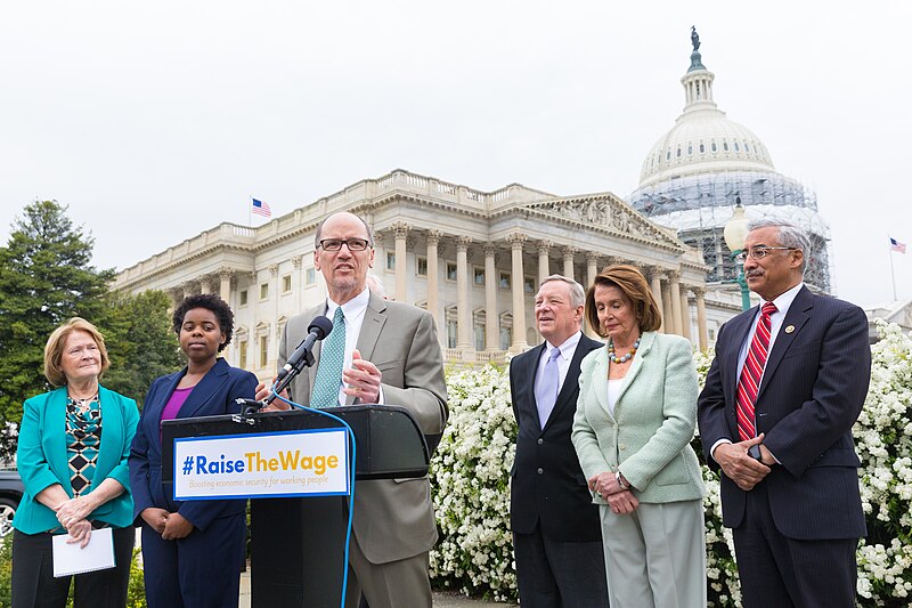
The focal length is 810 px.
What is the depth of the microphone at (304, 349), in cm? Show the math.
Edge pixels: (326, 317), (279, 392)
True size across the view ≈ 35.4 cm
Apparent size = sqrt((326 - 279)^2 + (392 - 317)^2) = 89 px
Distance from the camera = focal length * true size / apparent size = 810 * 35.4 / 89 = 322.2 cm
